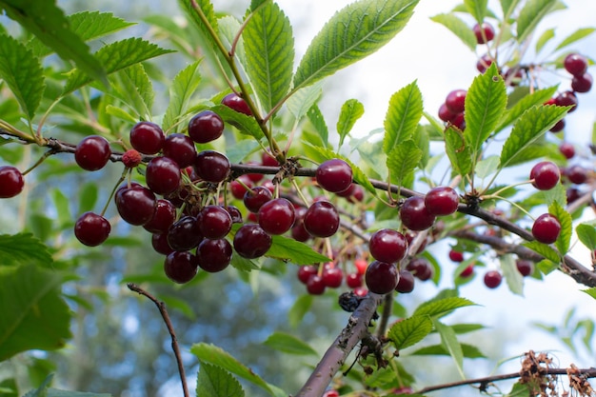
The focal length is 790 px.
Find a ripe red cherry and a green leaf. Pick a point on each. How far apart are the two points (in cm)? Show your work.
Ripe red cherry: pixel (135, 204), depth ≈ 35.0 cm
Green leaf: pixel (117, 59), depth ≈ 35.3 cm
Gap in the image plane ≈ 6.5 cm
Depth gap = 35.3 − 35.0 = 0.3 cm
Total distance = √(gap in the image plane² + depth gap²) = √(6.5² + 0.3²) = 6.5 cm
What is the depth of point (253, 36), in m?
0.353
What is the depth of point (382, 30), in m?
0.349
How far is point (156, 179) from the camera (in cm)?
34.6
